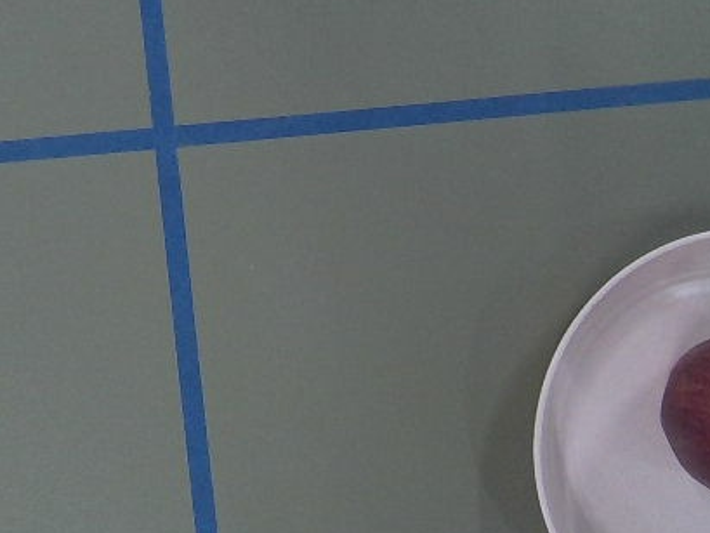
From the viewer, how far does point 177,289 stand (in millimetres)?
376

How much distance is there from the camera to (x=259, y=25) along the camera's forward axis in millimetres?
385

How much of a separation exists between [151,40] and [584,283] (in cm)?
23.5

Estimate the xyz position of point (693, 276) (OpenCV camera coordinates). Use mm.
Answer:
(159, 5, 385)

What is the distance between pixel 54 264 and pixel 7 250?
22mm

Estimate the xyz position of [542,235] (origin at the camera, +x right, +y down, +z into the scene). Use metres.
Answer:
(0.090, -0.015, 0.391)

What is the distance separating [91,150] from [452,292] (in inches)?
7.17

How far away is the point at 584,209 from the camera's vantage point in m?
0.39

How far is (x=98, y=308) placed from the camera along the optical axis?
14.64 inches

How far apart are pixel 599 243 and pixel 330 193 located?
0.432 ft

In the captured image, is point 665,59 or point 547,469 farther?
point 665,59

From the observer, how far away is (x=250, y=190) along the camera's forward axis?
38.1 centimetres

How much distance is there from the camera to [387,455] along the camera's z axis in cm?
37.9

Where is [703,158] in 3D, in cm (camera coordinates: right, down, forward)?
(16.9, -5.2, 39.9)

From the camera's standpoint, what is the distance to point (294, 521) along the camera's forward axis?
1.227 feet

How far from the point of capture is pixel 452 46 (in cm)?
39.2

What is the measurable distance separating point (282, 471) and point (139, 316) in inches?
3.88

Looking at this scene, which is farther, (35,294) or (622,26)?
(622,26)

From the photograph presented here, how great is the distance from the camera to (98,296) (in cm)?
37.2

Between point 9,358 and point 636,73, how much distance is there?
0.33 meters
